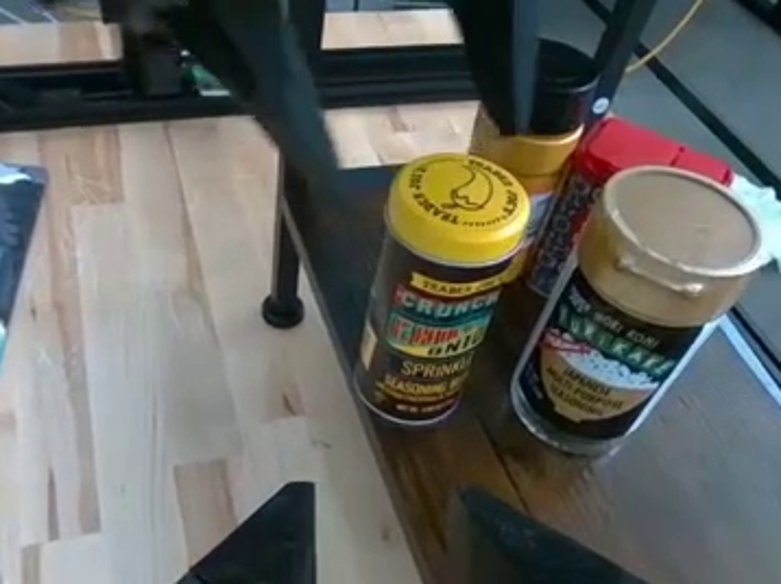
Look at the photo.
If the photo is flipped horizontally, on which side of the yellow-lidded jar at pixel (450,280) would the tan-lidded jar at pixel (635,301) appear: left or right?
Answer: Left
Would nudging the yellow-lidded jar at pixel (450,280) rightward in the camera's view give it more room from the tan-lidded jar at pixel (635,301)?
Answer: No
